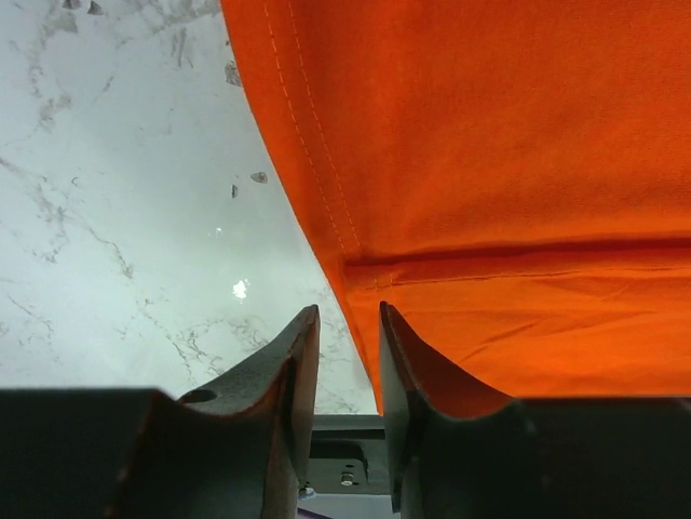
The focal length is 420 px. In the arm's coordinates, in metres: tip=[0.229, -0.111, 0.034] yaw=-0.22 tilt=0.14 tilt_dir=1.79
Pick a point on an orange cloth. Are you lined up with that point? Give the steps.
Orange cloth: at (481, 159)
Going straight down, the gripper lands at: (350, 278)
Offset right in the picture ≈ 0.040 m
Offset up in the picture ≈ 0.050 m
Picture right, in the arm's axes = (cos(yaw), sin(yaw)) = (cos(-0.22), sin(-0.22)) = (0.976, -0.218)
Picture up, in the arm's axes = (-sin(yaw), cos(yaw)) = (0.218, 0.976)
Move = offset right × picture right + offset up × picture up = 0.040 × (0.976, -0.218) + 0.050 × (0.218, 0.976) = (0.050, 0.040) m
Target = tip + move = (0.229, -0.111) + (0.050, 0.040) = (0.279, -0.071) m
Length of the move = √(0.050² + 0.040²) = 0.064 m
Lined up (within 0.02 m)? 0.064 ≥ 0.02, so no
